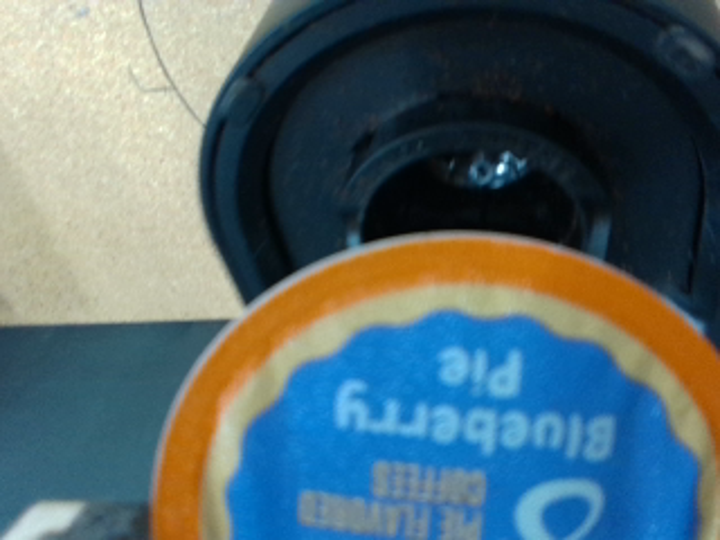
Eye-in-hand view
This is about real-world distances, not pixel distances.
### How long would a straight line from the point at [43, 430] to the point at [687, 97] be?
58.5 cm

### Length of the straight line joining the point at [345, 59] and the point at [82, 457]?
50.7 cm

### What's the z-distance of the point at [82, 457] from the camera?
54.8 cm

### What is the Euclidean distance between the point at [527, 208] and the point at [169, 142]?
37.0 cm

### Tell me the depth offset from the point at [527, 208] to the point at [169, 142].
31.1 cm

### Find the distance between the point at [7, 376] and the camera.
63.6 cm

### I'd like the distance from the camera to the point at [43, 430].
57.8 cm

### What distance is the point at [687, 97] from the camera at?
12.3 cm

